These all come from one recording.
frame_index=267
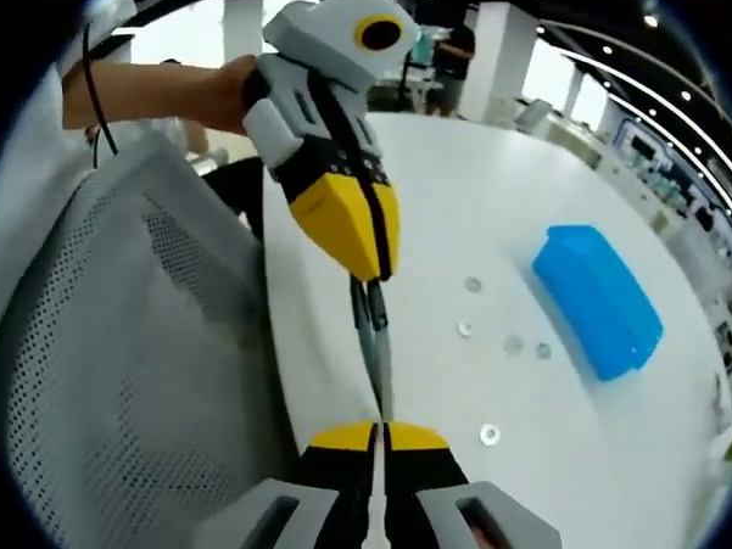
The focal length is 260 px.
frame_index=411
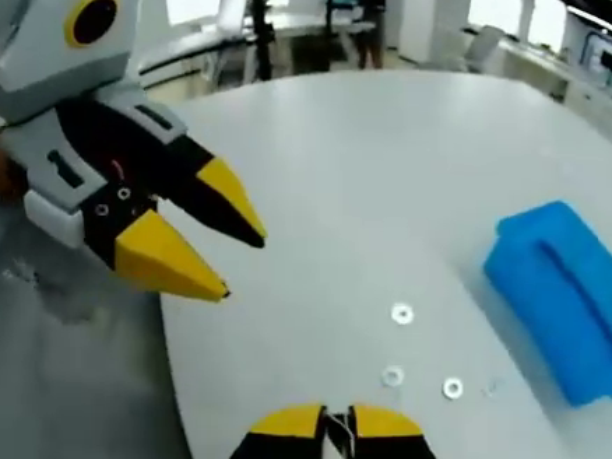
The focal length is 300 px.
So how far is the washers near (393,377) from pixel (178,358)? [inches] 6.0 inches
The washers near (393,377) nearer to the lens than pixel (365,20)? yes
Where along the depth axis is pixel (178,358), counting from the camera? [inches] 7.4 inches
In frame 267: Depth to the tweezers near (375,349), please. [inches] 4.6 inches
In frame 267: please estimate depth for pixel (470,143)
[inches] 20.1 inches
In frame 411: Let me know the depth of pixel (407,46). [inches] 131.1 inches
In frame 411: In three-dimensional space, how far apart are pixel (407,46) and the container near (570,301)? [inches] 165.6 inches
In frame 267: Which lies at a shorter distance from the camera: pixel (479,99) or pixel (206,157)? pixel (206,157)
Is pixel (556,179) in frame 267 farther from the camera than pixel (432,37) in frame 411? no
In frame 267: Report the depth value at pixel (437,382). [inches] 6.4 inches
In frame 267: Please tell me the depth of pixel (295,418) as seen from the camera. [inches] 5.6 inches
